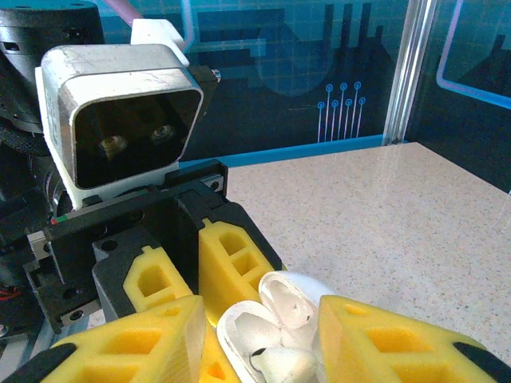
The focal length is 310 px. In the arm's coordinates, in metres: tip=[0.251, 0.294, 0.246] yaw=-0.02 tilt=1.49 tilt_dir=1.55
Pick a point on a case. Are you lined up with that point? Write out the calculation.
Case: pixel (254, 331)
Going straight down, the gripper lands at: (261, 344)
Offset right in the picture ≈ -0.002 m
Offset up in the picture ≈ 0.004 m
Picture right, in the arm's axes = (cos(yaw), sin(yaw)) = (cos(-0.02), sin(-0.02)) = (1.000, -0.020)
Picture up, in the arm's axes = (-sin(yaw), cos(yaw)) = (0.020, 1.000)
Move = offset right · picture right + offset up · picture up = -0.002 · (1.000, -0.020) + 0.004 · (0.020, 1.000) = (-0.002, 0.004) m
New position = tip + move = (0.251, 0.294) + (-0.002, 0.004) = (0.249, 0.298) m
Distance to move = √((-0.002)² + 0.004²) = 0.004 m
Lined up (within 0.02 m)? 0.004 < 0.02, so yes
